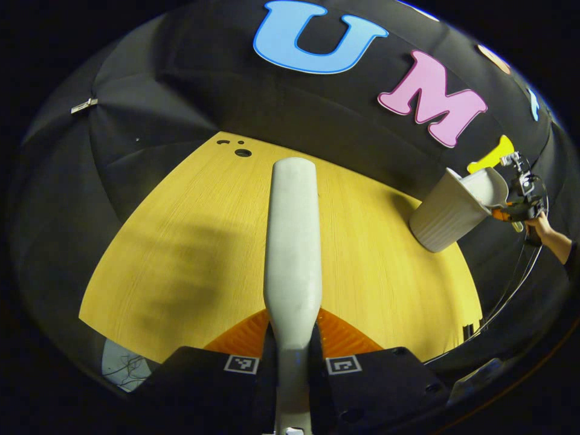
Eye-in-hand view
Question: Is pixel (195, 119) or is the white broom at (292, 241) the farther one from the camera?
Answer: Pixel (195, 119).

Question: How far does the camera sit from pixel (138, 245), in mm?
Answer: Approx. 272 mm.

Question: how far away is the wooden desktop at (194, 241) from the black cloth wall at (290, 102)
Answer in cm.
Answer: Approx. 53.4 cm.

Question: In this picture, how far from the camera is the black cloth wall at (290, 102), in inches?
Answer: Approx. 20.2 in.

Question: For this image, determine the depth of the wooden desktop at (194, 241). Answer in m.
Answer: Approx. 0.322 m.

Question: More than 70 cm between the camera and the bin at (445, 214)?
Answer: No.

